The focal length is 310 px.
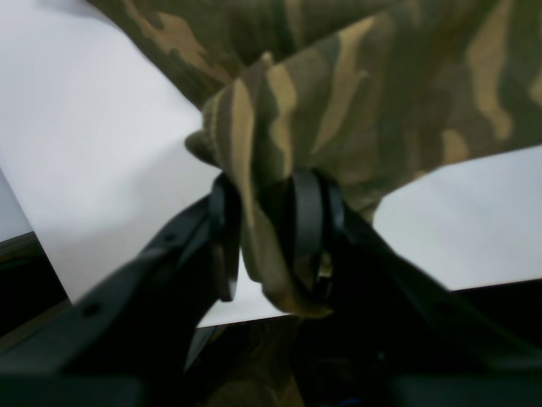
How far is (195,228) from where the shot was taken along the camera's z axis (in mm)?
89

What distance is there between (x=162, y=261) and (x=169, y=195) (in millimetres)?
185

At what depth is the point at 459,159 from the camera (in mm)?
157

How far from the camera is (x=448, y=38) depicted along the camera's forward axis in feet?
0.47

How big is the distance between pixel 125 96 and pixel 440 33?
0.22 m

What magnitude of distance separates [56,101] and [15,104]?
0.05 metres

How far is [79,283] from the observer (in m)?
0.29

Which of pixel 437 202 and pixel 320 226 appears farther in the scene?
pixel 437 202

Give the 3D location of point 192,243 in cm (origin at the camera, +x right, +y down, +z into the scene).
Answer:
(-2.1, 1.1, 8.3)

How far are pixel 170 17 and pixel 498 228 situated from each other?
22.4cm

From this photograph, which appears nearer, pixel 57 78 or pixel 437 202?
pixel 437 202

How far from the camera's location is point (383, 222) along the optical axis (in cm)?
18.6

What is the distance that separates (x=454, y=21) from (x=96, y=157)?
0.883 feet

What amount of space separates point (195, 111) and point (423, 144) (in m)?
0.15

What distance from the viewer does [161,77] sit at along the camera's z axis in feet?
0.73

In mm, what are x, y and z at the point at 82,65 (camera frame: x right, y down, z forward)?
(-153, -111, 249)

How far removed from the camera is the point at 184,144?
0.23 metres

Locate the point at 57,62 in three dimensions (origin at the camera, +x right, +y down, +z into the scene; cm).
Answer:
(-18.0, -11.9, 25.8)

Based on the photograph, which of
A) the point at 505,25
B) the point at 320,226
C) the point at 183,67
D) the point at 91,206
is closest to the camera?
the point at 320,226

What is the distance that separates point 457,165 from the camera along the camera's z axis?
0.520 feet

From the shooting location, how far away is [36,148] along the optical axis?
0.28 m

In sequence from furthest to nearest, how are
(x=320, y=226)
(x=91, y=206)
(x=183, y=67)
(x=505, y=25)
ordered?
1. (x=91, y=206)
2. (x=183, y=67)
3. (x=505, y=25)
4. (x=320, y=226)

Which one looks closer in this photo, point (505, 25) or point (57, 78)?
point (505, 25)
